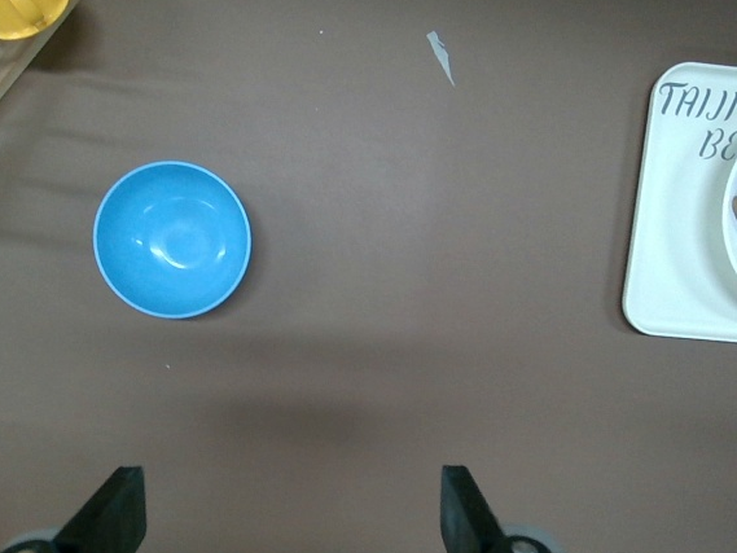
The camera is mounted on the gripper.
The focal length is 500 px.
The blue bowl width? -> approx. 134 mm
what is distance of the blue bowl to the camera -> approx. 464 mm
